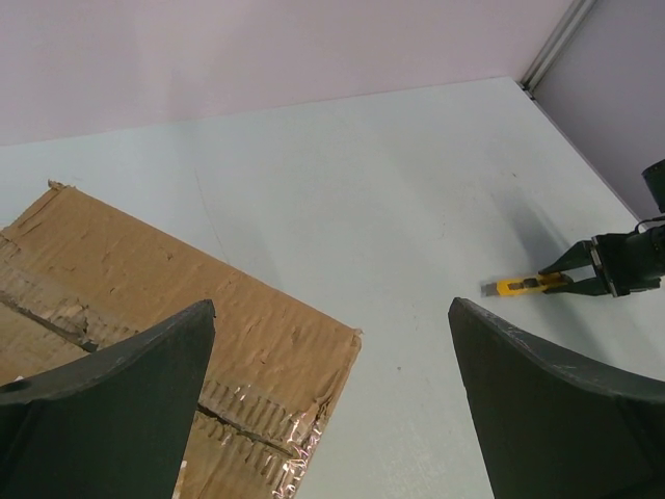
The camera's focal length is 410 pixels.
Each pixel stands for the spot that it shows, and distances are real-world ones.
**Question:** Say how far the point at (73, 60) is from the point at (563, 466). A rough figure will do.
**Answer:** The Euclidean distance from the point at (73, 60) to the point at (563, 466) measures 60 centimeters.

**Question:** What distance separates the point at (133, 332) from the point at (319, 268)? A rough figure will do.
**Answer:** Taking depth into account, the point at (133, 332) and the point at (319, 268) are 29 centimeters apart.

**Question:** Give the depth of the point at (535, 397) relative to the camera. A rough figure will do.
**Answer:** The range from the camera to the point at (535, 397) is 9 centimeters.

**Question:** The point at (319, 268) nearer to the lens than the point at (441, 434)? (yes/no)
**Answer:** no

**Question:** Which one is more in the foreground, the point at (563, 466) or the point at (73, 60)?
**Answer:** Out of the point at (563, 466) and the point at (73, 60), closest to the camera is the point at (563, 466).

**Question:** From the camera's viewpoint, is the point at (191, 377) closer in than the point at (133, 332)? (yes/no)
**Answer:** yes

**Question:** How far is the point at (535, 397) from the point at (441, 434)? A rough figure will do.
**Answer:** A straight line from the point at (535, 397) to the point at (441, 434) would be 41 centimeters long.

